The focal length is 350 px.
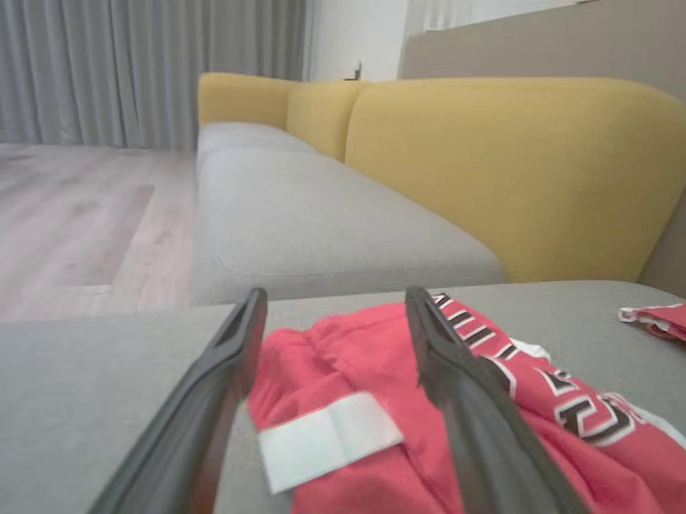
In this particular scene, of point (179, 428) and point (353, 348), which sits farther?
point (353, 348)

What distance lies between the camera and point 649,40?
0.76 metres

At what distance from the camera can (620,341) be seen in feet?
1.17

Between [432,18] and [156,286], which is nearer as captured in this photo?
[156,286]

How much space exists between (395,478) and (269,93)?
2.73 m

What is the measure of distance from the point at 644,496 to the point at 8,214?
2.05 m

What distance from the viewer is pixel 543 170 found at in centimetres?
66.1

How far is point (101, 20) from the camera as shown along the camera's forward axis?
2677 mm

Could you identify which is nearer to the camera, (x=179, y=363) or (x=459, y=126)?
(x=179, y=363)

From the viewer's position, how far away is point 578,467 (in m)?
0.15

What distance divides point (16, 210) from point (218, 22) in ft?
7.78

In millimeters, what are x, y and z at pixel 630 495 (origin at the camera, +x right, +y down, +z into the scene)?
(118, 98, 134)

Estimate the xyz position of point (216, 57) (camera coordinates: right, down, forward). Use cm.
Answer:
(-110.9, -175.7, 307.3)

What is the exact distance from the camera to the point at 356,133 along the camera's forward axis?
1473 mm

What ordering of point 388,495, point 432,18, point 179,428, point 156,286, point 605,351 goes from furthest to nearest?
point 432,18, point 156,286, point 605,351, point 388,495, point 179,428

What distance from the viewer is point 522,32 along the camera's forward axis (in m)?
1.08

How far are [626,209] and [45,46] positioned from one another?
3787 mm

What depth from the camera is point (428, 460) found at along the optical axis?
0.15 m

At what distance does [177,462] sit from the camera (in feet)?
0.19

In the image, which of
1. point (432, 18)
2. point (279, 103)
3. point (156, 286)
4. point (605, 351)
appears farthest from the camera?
point (279, 103)

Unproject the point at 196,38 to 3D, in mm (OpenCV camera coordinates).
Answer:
(-1248, -1864, 2959)

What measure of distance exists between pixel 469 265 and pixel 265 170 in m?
0.65

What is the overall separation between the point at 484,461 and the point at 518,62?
1318 millimetres
